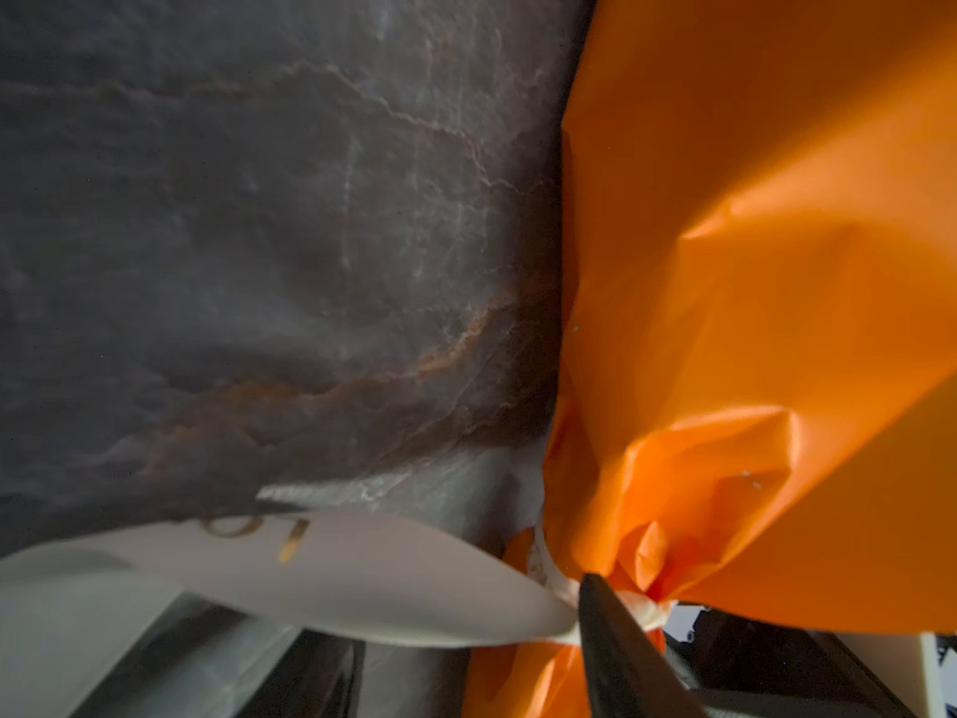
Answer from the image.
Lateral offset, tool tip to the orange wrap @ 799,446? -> Roughly 6.4 cm right.
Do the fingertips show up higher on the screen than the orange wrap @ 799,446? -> No.
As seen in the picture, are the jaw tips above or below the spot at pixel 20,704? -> The jaw tips appear above the spot at pixel 20,704 in the picture.
